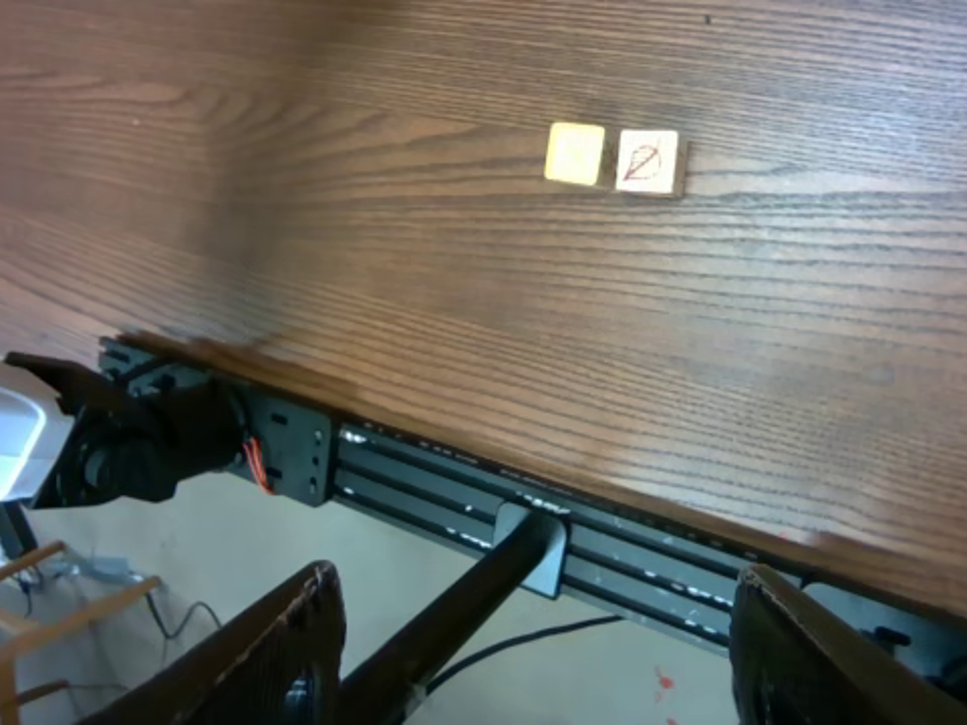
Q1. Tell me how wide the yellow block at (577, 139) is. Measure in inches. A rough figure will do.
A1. Something like 1 in.

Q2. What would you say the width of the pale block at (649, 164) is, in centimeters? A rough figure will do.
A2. 3 cm

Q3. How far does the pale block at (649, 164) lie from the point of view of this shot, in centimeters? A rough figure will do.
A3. Depth: 33 cm.

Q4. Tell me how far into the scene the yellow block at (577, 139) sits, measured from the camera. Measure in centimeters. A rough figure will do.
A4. It's 34 cm away.

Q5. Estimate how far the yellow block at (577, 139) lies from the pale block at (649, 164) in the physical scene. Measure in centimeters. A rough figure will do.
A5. It comes to 4 cm.

